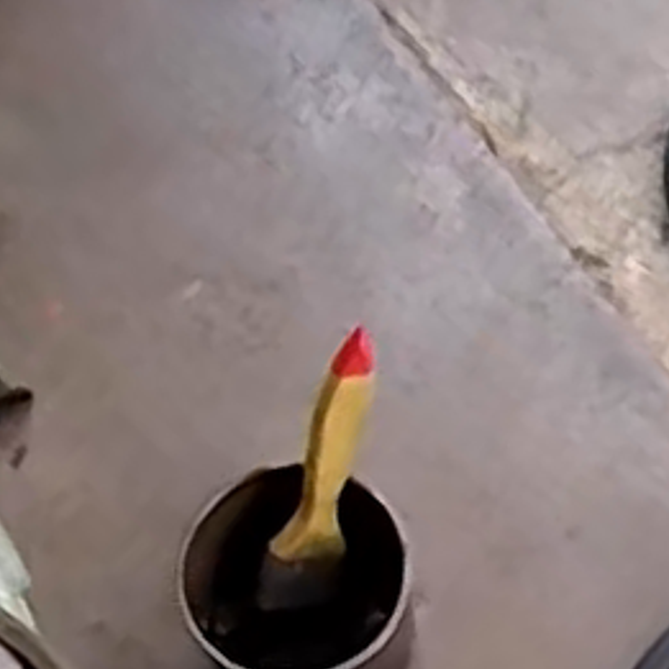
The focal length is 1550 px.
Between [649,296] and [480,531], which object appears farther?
[649,296]

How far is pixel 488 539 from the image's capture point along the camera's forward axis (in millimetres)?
649

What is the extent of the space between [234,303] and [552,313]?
149mm

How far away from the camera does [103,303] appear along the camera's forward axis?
2.371ft

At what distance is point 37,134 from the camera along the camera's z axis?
777mm

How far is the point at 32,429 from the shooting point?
701 millimetres

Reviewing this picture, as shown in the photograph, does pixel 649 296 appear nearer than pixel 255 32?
Yes

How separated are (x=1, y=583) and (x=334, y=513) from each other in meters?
0.14

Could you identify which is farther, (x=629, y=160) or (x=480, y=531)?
(x=629, y=160)

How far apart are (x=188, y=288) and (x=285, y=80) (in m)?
0.14

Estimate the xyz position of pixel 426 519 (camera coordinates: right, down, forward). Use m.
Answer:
(0.039, 0.078, 0.653)

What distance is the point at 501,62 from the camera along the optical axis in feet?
2.63

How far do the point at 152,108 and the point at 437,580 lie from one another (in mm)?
297

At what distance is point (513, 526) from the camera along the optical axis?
25.69 inches

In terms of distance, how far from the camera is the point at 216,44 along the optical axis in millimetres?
813

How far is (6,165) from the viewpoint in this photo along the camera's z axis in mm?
762

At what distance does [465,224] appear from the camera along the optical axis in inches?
29.22

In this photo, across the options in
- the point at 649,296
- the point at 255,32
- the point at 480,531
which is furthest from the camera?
the point at 255,32

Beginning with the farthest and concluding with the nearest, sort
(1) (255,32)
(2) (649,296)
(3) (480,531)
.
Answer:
(1) (255,32) > (2) (649,296) > (3) (480,531)

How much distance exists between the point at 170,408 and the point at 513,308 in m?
0.17

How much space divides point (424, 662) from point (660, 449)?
0.474ft

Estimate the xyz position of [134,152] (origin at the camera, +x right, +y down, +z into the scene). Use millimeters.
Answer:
(-100, -91, 777)

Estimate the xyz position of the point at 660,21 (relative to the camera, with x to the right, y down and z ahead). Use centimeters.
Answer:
(17.1, -16.4, 80.8)
